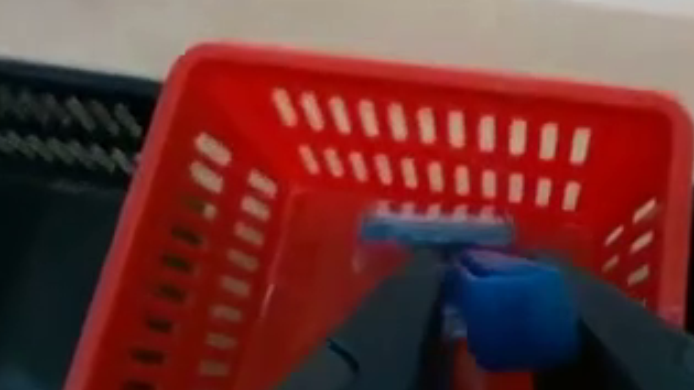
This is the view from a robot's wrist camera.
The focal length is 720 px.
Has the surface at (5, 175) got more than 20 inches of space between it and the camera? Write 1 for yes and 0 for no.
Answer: 0
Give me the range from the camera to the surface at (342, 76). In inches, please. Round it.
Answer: Close to 6 inches.
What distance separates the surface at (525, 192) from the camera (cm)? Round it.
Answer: Its depth is about 17 centimetres.
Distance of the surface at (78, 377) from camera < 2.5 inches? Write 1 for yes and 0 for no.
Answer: 0
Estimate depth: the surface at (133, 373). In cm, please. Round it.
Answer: That's 16 centimetres.
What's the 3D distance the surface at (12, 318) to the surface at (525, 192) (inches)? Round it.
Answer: Roughly 6 inches in a straight line.
